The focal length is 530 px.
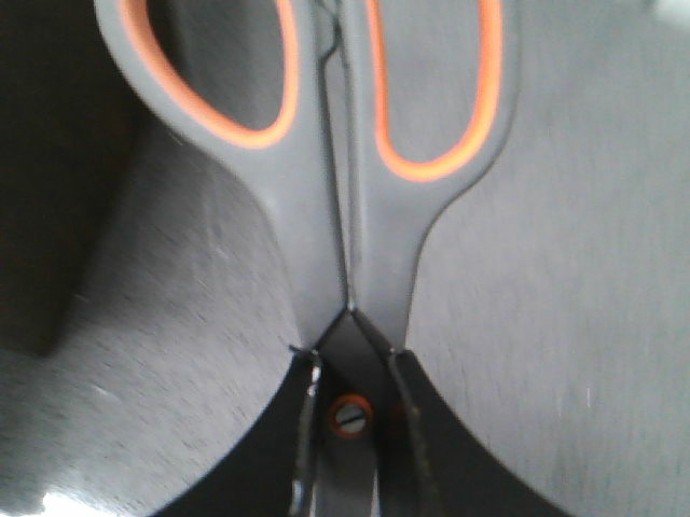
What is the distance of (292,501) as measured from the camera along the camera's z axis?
2.57 inches

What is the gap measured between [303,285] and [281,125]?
0.032 metres

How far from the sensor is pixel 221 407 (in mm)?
336

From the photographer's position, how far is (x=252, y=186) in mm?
101

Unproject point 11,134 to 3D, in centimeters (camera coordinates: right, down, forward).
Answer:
(-15.4, -5.2, 24.3)

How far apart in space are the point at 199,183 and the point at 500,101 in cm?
31.7

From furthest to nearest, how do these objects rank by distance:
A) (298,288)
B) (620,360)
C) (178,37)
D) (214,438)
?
(178,37)
(620,360)
(214,438)
(298,288)

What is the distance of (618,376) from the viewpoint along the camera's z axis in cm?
38.5

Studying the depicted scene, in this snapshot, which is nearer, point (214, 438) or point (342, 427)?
point (342, 427)

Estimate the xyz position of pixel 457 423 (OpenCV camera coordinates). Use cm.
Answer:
(1.8, 2.9, 8.6)

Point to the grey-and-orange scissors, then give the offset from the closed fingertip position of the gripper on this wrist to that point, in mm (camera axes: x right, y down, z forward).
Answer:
[333, 183], offset (-4, -44, -13)

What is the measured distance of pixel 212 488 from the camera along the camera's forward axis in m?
0.067

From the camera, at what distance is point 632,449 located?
36.8 centimetres

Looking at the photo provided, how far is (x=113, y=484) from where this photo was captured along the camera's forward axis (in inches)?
12.26

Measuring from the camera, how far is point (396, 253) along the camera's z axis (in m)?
0.106

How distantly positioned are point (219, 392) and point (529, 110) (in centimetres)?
34.3

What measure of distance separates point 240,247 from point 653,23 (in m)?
0.458

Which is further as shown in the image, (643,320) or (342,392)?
(643,320)
